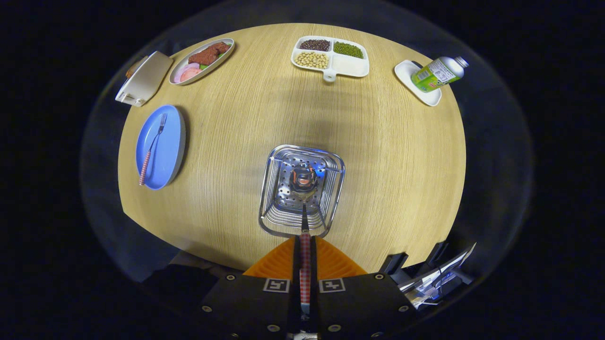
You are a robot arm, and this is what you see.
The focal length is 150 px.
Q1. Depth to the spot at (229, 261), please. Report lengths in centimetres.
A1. Around 26.8cm.

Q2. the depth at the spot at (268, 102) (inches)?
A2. The depth is 9.3in.

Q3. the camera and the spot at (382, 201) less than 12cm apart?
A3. No

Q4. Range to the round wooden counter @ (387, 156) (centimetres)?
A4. Its depth is about 24.6cm.

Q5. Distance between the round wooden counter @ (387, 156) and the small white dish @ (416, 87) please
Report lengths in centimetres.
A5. Looks like 20.6cm.

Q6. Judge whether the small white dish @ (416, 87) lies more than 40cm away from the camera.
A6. No

